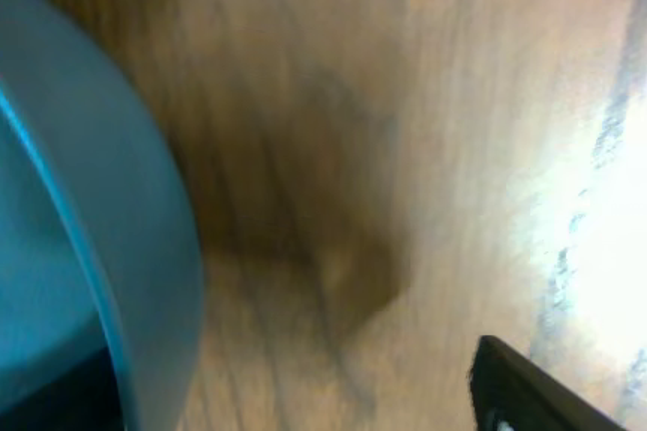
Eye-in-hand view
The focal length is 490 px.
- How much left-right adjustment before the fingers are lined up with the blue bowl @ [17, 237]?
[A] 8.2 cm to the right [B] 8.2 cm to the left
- B
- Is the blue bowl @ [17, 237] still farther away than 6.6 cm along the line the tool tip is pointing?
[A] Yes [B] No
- B
